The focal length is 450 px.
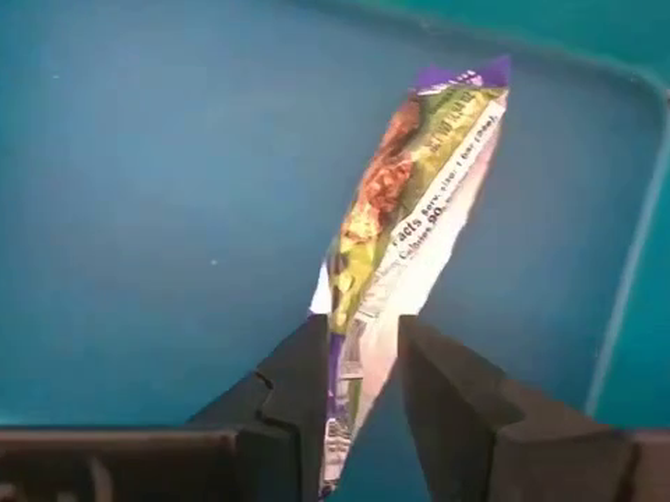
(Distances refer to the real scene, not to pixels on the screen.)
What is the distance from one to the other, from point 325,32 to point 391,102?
31mm

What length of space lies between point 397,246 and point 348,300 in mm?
20

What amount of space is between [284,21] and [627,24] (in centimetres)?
10.4

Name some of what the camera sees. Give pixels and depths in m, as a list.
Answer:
- tray floor (124, 209): 0.148 m

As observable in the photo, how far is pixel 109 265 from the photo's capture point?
0.149m

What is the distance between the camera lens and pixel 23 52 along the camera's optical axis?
0.146 meters

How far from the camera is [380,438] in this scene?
15.1 centimetres

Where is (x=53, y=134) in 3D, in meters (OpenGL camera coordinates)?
(-0.094, 0.039, -0.147)

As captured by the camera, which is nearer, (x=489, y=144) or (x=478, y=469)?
(x=478, y=469)

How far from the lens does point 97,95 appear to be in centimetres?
14.7

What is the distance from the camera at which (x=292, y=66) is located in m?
0.147

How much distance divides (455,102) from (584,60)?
0.198 ft

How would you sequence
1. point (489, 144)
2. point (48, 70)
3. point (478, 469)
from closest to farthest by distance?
1. point (478, 469)
2. point (489, 144)
3. point (48, 70)

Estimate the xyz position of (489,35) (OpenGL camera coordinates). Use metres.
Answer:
(0.050, 0.070, -0.147)

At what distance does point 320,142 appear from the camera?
0.148 m

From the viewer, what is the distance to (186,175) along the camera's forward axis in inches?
5.83

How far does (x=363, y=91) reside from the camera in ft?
0.485

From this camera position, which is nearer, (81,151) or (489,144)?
(489,144)
